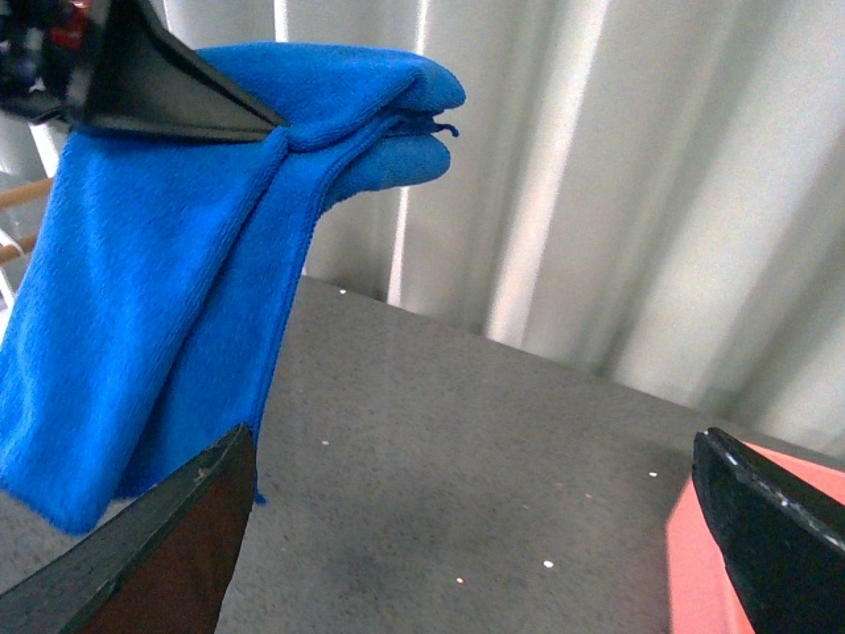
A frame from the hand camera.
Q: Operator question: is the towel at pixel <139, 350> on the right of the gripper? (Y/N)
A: N
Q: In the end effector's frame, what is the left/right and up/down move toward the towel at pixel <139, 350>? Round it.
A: Left 11 cm, then down 4 cm.
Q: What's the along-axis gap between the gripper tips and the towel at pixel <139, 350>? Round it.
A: About 9 cm.
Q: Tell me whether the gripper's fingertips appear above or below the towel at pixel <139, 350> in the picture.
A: Below.
